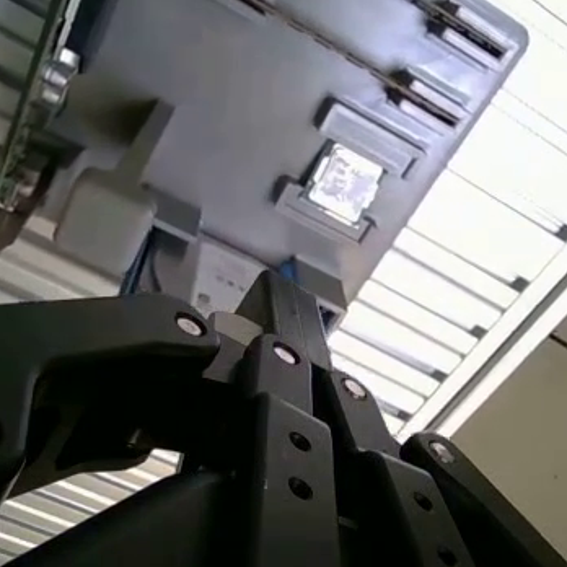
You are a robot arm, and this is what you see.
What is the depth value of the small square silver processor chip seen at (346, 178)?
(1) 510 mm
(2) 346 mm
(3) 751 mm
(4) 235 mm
(2)
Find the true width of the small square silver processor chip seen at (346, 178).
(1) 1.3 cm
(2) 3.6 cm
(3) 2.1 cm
(2)
